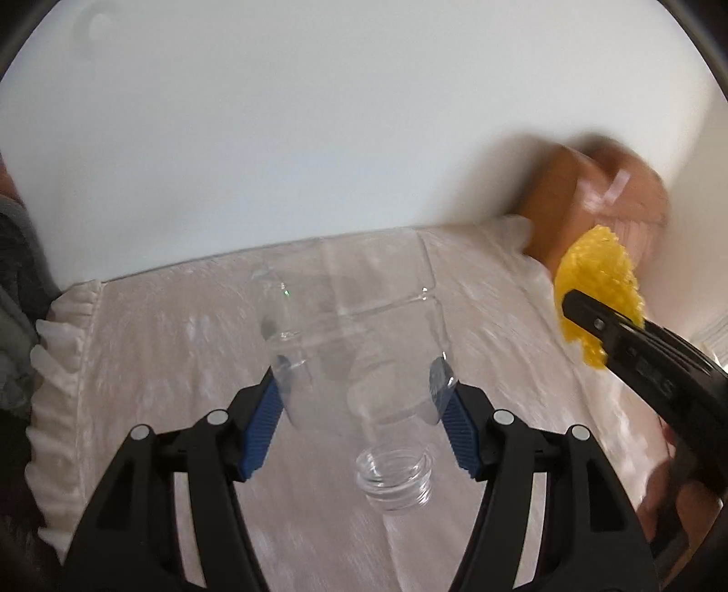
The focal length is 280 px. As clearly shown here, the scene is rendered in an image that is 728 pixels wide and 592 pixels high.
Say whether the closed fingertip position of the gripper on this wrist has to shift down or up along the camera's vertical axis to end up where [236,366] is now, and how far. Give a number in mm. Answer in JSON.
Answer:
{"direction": "down", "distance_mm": 28}

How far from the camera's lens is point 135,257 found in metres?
0.247

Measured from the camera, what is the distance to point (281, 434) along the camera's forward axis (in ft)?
0.663

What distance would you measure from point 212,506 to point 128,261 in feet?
1.075

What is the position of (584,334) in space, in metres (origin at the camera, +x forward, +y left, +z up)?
(0.118, -0.125, -0.021)

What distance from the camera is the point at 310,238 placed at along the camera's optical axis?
1.089ft

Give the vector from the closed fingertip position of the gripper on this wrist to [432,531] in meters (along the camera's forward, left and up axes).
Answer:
(0.036, -0.061, -0.161)

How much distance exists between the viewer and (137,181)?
190mm

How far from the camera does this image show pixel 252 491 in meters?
0.168

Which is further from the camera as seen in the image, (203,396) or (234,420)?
(203,396)

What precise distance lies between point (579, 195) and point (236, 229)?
0.439 meters

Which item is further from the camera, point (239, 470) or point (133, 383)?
point (133, 383)

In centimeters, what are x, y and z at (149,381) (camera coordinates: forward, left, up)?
(19.9, 19.7, -7.9)

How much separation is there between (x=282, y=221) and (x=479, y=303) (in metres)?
0.251

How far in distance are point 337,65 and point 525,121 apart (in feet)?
0.857

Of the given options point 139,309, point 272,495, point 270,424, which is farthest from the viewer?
point 139,309

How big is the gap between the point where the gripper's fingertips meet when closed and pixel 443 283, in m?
0.231

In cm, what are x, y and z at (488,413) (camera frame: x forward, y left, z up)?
(8.2, -4.4, -4.0)

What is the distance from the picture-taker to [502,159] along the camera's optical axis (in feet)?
1.044

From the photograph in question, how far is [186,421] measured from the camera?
0.188 meters

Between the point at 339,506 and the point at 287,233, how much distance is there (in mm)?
284

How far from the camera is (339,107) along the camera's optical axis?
218 mm

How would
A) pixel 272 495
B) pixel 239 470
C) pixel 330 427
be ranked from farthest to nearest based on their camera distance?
pixel 272 495, pixel 330 427, pixel 239 470

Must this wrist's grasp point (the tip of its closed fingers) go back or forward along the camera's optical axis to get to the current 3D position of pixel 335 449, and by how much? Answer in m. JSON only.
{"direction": "forward", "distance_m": 0.071}

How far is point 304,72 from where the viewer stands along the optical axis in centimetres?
18.0

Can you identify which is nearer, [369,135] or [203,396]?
[203,396]

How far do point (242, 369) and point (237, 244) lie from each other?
0.147 meters
